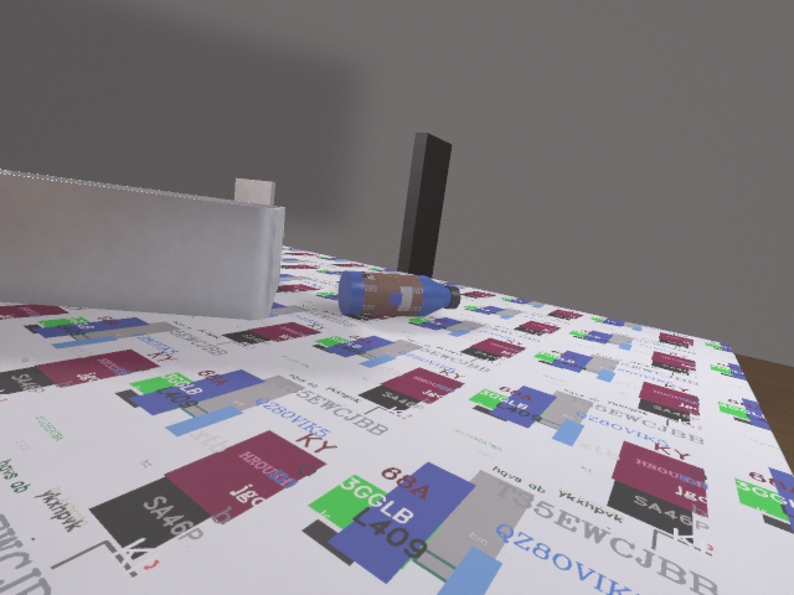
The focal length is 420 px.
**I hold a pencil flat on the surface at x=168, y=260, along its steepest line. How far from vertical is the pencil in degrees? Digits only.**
0

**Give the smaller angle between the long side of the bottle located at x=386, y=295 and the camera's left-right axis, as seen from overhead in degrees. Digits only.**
24

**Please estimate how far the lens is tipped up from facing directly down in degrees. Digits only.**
79

